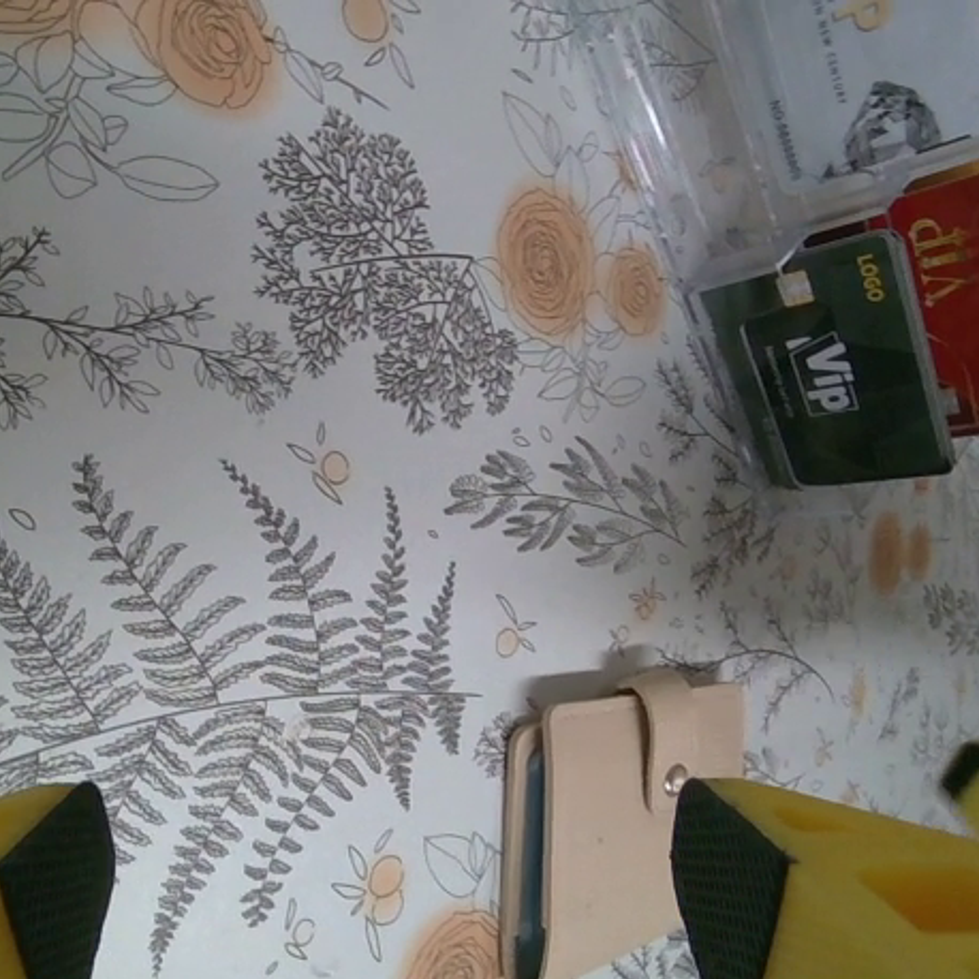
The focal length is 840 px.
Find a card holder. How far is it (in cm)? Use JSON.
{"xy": [597, 770], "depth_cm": 23.3}
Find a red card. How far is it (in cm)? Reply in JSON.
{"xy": [958, 225], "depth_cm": 24.8}
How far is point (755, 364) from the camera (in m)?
0.278
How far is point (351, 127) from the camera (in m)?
0.186
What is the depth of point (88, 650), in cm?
15.4
